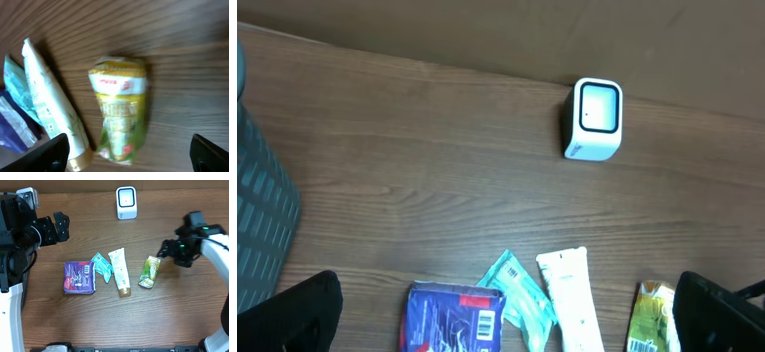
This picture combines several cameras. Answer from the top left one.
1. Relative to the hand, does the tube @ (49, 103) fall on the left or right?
Left.
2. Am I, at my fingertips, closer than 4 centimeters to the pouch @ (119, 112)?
No.
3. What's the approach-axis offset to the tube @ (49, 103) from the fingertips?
12.3 centimeters.
